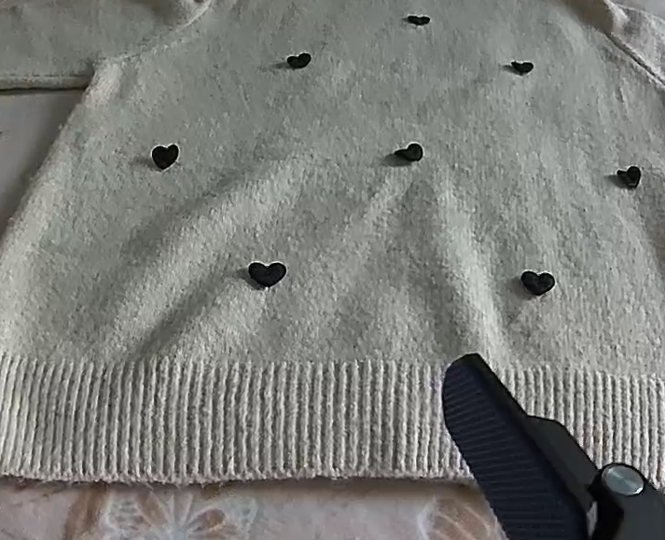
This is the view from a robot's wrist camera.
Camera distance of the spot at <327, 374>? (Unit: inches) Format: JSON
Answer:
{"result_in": 10.3}
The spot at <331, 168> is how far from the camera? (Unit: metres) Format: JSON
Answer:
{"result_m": 0.347}
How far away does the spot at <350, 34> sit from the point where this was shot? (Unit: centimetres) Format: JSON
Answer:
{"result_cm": 44.8}
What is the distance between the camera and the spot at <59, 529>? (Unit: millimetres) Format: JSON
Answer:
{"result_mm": 212}
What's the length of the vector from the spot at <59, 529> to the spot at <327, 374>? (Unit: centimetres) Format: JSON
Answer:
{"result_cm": 14.0}
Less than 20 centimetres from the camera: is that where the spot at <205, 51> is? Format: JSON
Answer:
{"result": false}
